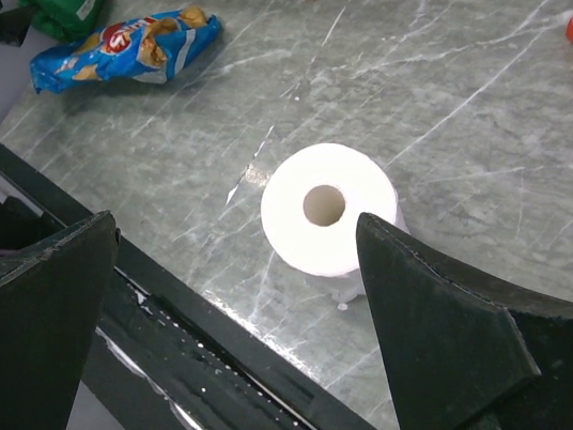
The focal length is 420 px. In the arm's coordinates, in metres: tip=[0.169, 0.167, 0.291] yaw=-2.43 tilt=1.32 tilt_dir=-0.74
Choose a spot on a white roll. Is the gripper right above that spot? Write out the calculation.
White roll: at (319, 192)
Where the gripper would land: (376, 305)
Error right in the image ≈ -0.019 m
Error up in the image ≈ 0.082 m
Image right, in the arm's axes = (cos(yaw), sin(yaw)) = (cos(-2.43), sin(-2.43)) = (-0.757, -0.653)
Image up, in the arm's axes = (-sin(yaw), cos(yaw)) = (0.653, -0.757)
Move = error right × image right + error up × image up = -0.019 × (-0.757, -0.653) + 0.082 × (0.653, -0.757) = (0.068, -0.050) m
Goal = tip + move = (0.169, 0.167) + (0.068, -0.050) = (0.237, 0.117) m
Distance to move = √(0.068² + (-0.050)²) = 0.084 m
Lined up (within 0.02 m)? 0.084 ≥ 0.02, so no
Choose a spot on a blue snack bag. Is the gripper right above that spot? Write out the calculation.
Blue snack bag: at (148, 49)
Where the gripper would land: (376, 305)
Error right in the image ≈ -0.211 m
Error up in the image ≈ 0.287 m
Image right, in the arm's axes = (cos(yaw), sin(yaw)) = (cos(-2.43), sin(-2.43)) = (-0.757, -0.653)
Image up, in the arm's axes = (-sin(yaw), cos(yaw)) = (0.653, -0.757)
Move = error right × image right + error up × image up = -0.211 × (-0.757, -0.653) + 0.287 × (0.653, -0.757) = (0.347, -0.079) m
Goal = tip + move = (0.169, 0.167) + (0.347, -0.079) = (0.516, 0.088) m
Distance to move = √(0.347² + (-0.079)²) = 0.356 m
Lined up (within 0.02 m)? 0.356 ≥ 0.02, so no
